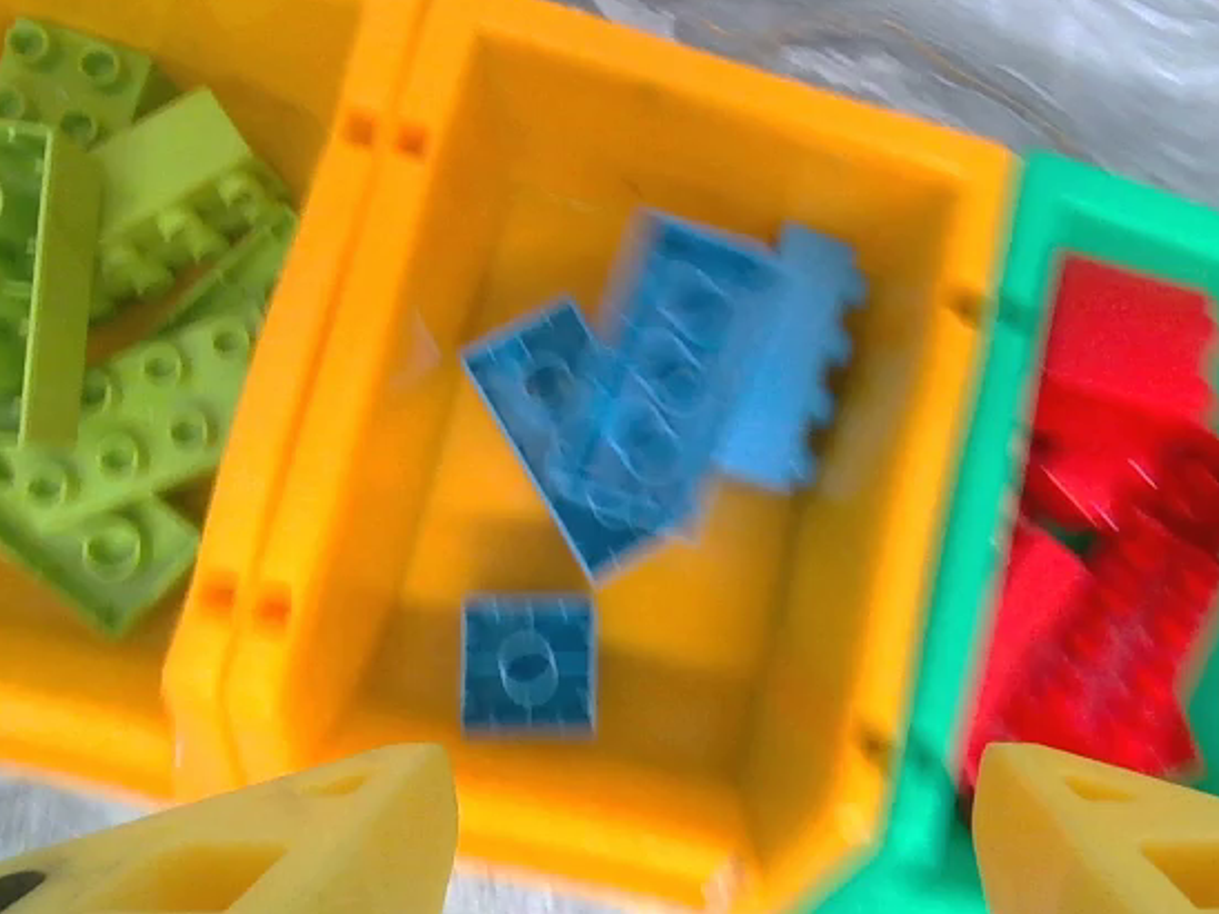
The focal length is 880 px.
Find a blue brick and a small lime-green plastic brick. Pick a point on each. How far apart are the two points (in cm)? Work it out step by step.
Blue brick: at (530, 659), depth ≈ 20.9 cm
Small lime-green plastic brick: at (36, 176), depth ≈ 17.7 cm
Difference in the image plane ≈ 14.2 cm
Depth difference = 20.9 − 17.7 = 3.2 cm
Straight-line distance = √(difference in the image plane² + depth difference²) = √(14.2² + 3.2²) = 14.6 cm
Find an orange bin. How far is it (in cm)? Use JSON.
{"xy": [288, 21], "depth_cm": 17.4}
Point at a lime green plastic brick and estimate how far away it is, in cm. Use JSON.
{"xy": [185, 181], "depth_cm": 19.8}
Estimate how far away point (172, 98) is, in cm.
21.7
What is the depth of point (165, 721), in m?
0.182
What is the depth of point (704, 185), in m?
0.207
